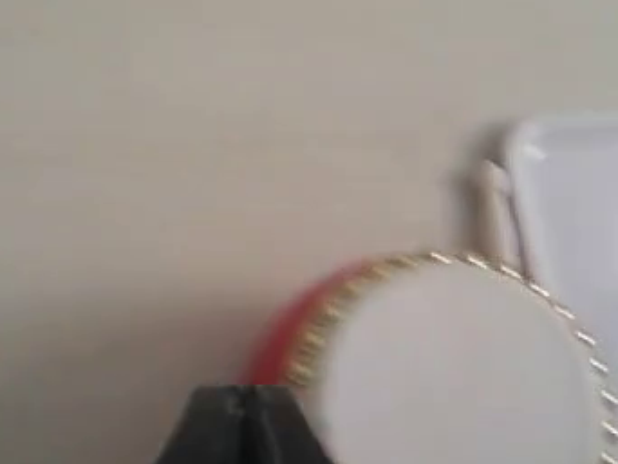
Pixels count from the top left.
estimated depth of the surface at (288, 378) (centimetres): 30.1
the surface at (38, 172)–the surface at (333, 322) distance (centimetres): 18.1
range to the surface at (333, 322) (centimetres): 30.8
